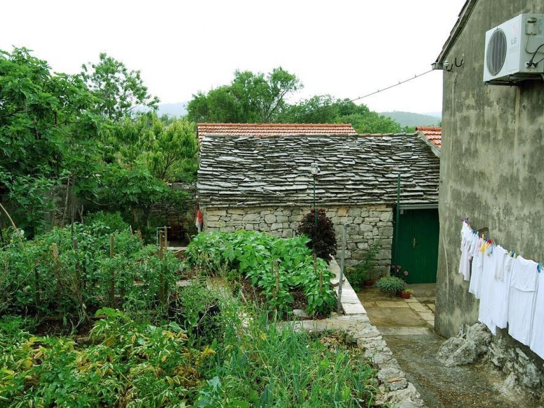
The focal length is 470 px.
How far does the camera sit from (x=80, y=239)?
6.41 m

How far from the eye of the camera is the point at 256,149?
527 inches

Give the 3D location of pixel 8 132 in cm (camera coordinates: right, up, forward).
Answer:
(-515, 141, 902)

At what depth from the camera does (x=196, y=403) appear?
10.7 feet

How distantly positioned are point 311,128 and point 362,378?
1497 centimetres

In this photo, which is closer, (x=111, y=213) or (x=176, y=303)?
(x=176, y=303)

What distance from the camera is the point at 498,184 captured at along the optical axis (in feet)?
21.2

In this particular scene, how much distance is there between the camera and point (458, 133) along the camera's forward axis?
26.0ft

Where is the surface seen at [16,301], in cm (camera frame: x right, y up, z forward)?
(-289, -110, 521)

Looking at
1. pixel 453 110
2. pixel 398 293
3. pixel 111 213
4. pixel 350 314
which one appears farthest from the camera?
pixel 111 213

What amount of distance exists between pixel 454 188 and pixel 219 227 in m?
5.50

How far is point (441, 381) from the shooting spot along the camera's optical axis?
19.4 feet

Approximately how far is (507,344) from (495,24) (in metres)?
4.38

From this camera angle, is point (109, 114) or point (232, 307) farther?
point (109, 114)

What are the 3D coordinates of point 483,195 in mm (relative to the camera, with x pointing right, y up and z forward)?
(3115, 131, 6928)

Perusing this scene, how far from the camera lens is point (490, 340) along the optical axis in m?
6.60

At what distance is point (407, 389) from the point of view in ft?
14.4

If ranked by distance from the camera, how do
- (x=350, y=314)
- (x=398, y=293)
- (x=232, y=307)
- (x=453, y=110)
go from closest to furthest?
(x=232, y=307)
(x=350, y=314)
(x=453, y=110)
(x=398, y=293)

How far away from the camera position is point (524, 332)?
17.7 ft

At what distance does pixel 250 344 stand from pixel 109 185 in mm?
9541

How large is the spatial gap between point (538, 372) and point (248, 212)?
23.4 feet

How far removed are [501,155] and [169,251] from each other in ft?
15.5

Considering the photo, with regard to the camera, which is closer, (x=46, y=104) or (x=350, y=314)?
(x=350, y=314)
